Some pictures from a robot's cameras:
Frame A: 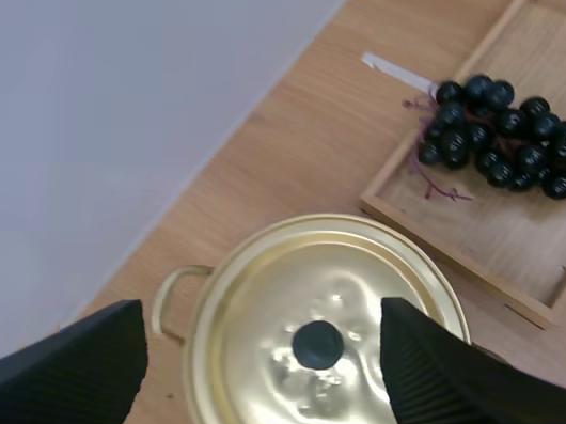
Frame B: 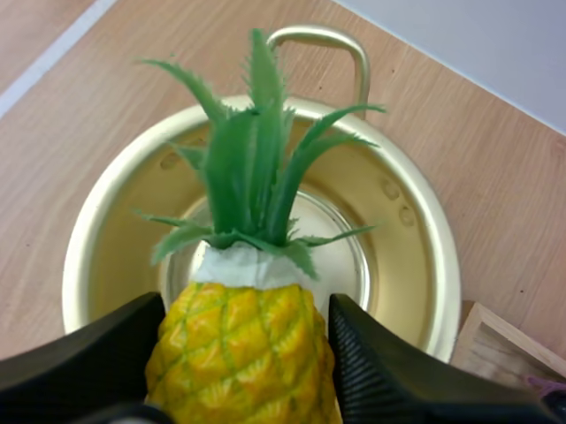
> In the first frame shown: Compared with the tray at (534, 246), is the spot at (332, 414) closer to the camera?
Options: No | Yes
Yes
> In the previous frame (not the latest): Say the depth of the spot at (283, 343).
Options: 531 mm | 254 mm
254 mm
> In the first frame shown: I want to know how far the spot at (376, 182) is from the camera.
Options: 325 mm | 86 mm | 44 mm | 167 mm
325 mm
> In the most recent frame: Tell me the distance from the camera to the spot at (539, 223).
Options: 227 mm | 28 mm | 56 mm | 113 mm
227 mm
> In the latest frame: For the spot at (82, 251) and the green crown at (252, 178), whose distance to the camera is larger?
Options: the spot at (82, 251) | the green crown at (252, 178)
the spot at (82, 251)
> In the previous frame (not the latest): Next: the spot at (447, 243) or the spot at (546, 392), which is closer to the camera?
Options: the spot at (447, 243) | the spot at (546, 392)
the spot at (546, 392)
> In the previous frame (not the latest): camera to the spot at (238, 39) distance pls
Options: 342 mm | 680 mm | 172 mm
342 mm
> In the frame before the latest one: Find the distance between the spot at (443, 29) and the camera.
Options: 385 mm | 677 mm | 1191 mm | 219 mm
385 mm
